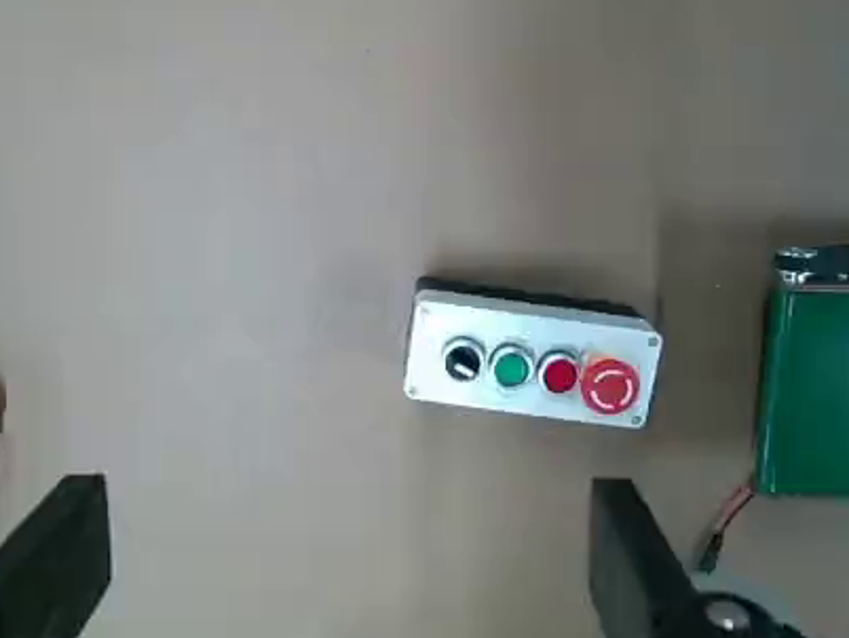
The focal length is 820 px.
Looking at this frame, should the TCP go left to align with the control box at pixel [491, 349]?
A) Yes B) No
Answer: B
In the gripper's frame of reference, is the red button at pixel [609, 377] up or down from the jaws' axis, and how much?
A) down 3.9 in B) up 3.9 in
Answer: A
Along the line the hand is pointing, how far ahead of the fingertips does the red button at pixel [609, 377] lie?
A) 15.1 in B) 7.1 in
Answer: A
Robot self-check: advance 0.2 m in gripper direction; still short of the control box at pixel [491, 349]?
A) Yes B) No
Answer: A
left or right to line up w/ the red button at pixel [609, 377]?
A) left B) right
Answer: B
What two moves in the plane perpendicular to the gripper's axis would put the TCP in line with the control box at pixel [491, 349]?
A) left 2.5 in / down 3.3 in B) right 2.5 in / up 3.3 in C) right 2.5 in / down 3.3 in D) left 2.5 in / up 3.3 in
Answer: C
